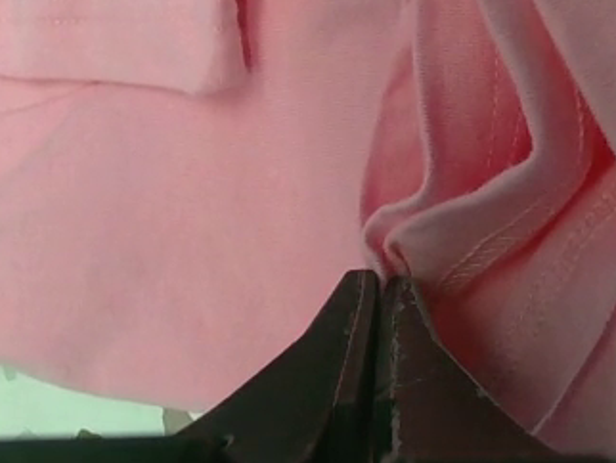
* **the surface at (x=569, y=125) z-depth:** 0.133 m
* **camera depth of the surface at (x=496, y=140):** 0.142 m
* **the surface at (x=519, y=94) distance to camera:** 0.132 m
